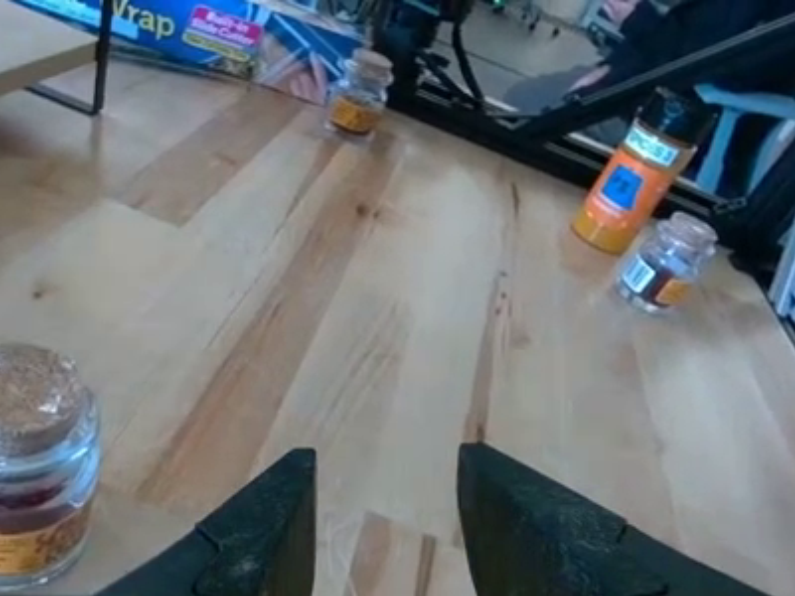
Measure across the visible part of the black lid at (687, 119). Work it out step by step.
True size ≈ 5.0 cm
Opposite edges: (648, 100), (710, 131)
Apparent size = √((710 - 648)² + (131 - 100)²) = 69 px
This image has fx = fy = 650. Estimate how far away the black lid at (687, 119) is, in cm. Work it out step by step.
Distance = focal length · true size / apparent size = 650 · 5.0 / 69 = 47.1 cm
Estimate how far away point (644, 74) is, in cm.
52.9
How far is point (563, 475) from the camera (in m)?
0.28
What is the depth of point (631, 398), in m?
0.34
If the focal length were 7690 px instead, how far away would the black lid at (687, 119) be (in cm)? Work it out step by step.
Distance = focal length · true size / apparent size = 7690 · 5.0 / 69 = 557.2 cm
